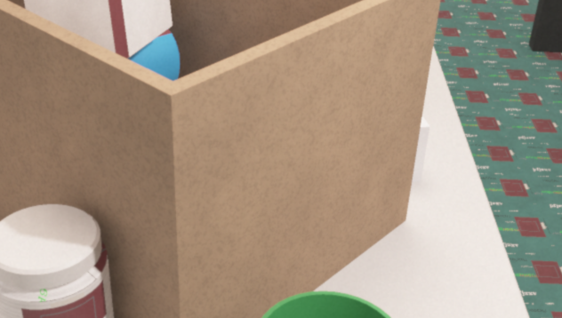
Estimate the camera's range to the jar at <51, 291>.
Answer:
Approx. 0.462 m
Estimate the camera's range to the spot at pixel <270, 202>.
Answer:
Approx. 0.514 m
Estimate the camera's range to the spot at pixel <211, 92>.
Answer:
Approx. 0.426 m
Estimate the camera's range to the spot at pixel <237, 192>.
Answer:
Approx. 0.481 m
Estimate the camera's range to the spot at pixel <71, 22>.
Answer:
Approx. 0.574 m
